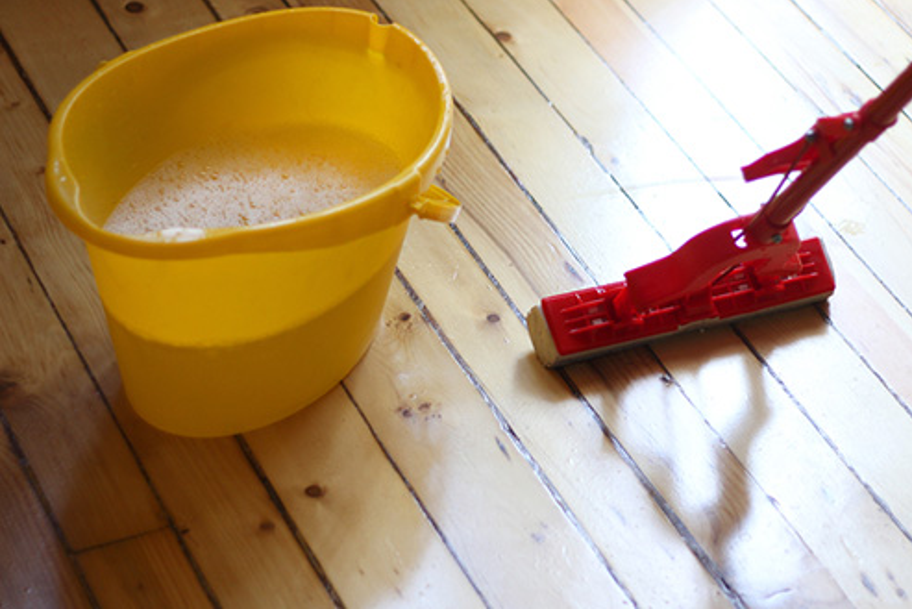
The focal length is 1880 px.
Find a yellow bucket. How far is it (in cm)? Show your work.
Pixel: (250, 276)
Edge pixels: (154, 424), (343, 10)
Span in the image = √((343 − 154)² + (424 − 10)²) = 455 px
Real span ≈ 39.9 cm
Distance from the camera = focal length × real span / span in the image = 1880 × 39.9 / 455 = 164.9 cm
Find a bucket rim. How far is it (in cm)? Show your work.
Pixel: (271, 232)
Edge pixels: (49, 191), (448, 139)
Span in the image = √((448 − 49)² + (191 − 139)²) = 402 px
Real span ≈ 32.4 cm
Distance from the camera = focal length × real span / span in the image = 1880 × 32.4 / 402 = 151.5 cm
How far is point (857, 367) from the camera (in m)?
1.849
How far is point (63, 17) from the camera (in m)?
1.982
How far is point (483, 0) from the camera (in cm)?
209.7
